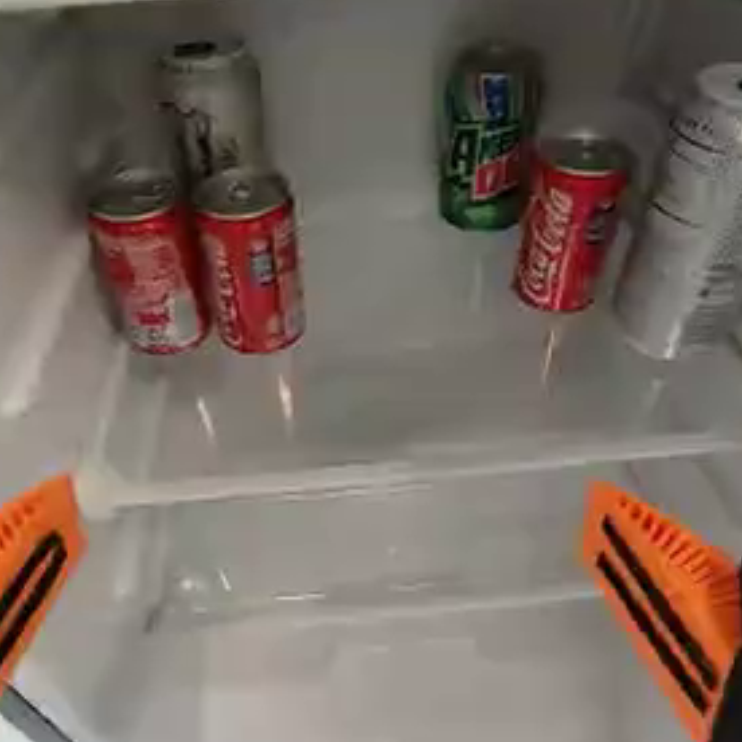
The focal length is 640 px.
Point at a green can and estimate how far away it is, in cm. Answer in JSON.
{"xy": [490, 138], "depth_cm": 43.8}
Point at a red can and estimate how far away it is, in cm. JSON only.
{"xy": [571, 224], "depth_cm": 37.5}
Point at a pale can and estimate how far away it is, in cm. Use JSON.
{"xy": [216, 106], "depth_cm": 37.6}
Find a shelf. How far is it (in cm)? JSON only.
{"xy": [358, 396], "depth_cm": 55.3}
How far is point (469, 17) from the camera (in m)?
0.440
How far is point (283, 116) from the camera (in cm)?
47.8
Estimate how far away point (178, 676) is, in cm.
51.2
